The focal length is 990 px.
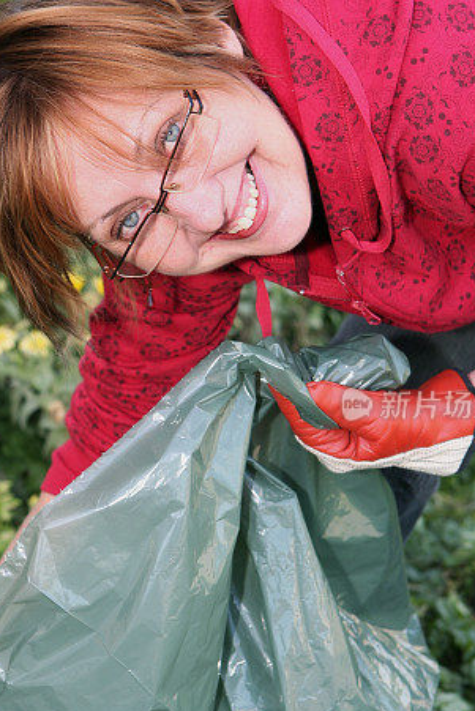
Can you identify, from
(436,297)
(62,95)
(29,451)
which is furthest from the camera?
(29,451)

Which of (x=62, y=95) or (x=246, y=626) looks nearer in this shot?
(x=62, y=95)

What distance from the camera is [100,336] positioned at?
1535 millimetres

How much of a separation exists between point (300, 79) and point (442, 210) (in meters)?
0.24

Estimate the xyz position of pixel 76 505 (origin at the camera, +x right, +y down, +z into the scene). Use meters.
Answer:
(-0.22, 0.20, 1.31)

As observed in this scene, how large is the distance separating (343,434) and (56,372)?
1048mm

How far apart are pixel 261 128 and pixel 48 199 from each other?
0.91 ft

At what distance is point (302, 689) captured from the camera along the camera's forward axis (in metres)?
1.38

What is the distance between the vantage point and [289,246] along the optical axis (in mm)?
1310

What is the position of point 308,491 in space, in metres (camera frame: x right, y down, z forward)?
(0.11, 0.20, 1.48)

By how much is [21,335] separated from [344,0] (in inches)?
48.3

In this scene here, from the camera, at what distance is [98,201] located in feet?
3.90

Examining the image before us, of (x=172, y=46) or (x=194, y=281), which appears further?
(x=194, y=281)

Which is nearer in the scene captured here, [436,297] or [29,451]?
[436,297]

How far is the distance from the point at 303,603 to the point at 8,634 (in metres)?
0.41

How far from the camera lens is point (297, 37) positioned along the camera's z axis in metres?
1.20

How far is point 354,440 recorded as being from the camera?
1.37 metres

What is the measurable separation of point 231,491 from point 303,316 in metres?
1.35

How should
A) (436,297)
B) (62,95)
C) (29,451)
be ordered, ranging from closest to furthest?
(62,95) < (436,297) < (29,451)

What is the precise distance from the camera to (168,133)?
1181 mm

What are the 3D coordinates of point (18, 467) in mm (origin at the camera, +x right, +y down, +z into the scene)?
(-530, 271, 2347)

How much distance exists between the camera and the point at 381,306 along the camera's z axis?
1.36 m

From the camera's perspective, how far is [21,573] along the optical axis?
1295 millimetres
